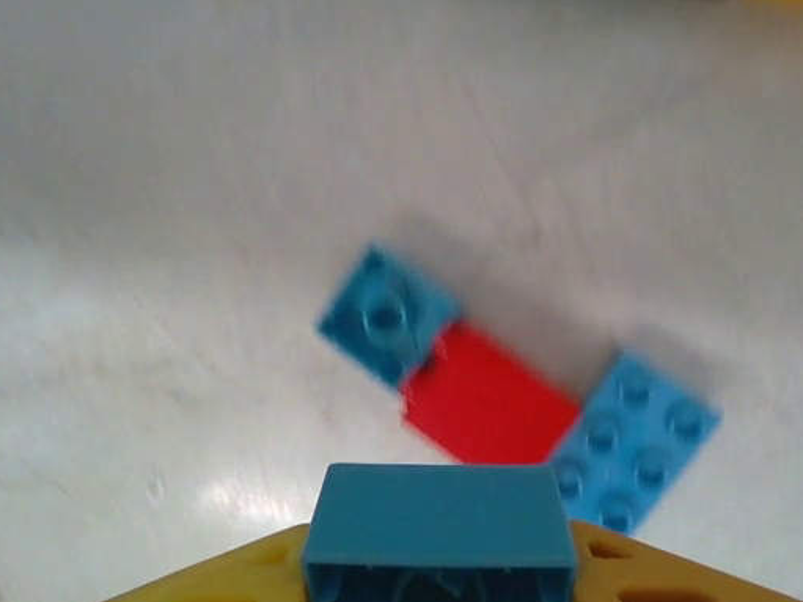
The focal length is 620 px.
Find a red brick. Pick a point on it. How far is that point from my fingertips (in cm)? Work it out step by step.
Where the fingertips would meet: pixel (437, 558), depth ≈ 9.3 cm
Red brick: pixel (491, 403), depth ≈ 16.4 cm
Forward = object depth − fingertip depth = 16.4 − 9.3 = 7.1 cm
Right of the fingertips ≈ 1.5 cm
Down from the fingertips ≈ -1.5 cm
Total distance = √(forward² + right² + down²) = √(7.1² + 1.5² + (-1.5)²) = 7.4 cm
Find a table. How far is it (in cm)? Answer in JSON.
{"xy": [121, 151], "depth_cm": 21.4}
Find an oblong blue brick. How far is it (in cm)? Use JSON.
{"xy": [635, 437], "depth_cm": 16.9}
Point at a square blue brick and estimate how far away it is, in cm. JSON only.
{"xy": [388, 312], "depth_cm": 17.9}
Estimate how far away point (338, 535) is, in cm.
7.1
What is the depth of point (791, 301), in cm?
17.7
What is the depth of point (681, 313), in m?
0.183
